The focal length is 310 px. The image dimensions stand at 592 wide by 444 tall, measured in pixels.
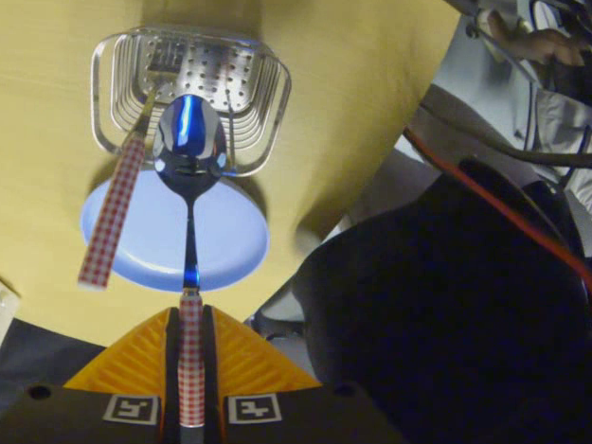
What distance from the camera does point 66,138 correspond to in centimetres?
21.3

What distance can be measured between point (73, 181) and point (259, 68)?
0.220 meters

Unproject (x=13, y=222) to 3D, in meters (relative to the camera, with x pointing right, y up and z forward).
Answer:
(-0.344, -0.011, 0.269)

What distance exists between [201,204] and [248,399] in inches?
9.72

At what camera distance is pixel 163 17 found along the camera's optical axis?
0.162 m

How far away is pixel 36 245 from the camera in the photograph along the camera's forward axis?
304 mm

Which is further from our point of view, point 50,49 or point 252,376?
point 50,49

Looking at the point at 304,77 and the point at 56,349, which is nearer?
the point at 304,77

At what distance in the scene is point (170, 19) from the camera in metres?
0.164

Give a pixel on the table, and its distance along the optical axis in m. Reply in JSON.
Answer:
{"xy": [39, 74], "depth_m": 0.162}

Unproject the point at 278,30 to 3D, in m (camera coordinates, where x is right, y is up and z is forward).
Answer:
(-0.002, 0.157, 0.187)

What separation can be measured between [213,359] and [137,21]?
246 mm

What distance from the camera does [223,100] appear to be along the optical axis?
217mm

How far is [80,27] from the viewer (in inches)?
5.76

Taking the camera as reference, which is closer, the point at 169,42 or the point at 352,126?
the point at 169,42

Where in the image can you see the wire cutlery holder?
(190, 88)

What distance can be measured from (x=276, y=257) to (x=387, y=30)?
30.0cm

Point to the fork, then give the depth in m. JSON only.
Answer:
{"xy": [115, 206], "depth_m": 0.116}

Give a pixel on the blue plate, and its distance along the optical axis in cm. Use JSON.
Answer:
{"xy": [238, 235], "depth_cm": 32.6}

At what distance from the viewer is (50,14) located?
0.128 metres

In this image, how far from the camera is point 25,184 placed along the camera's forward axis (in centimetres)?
23.5
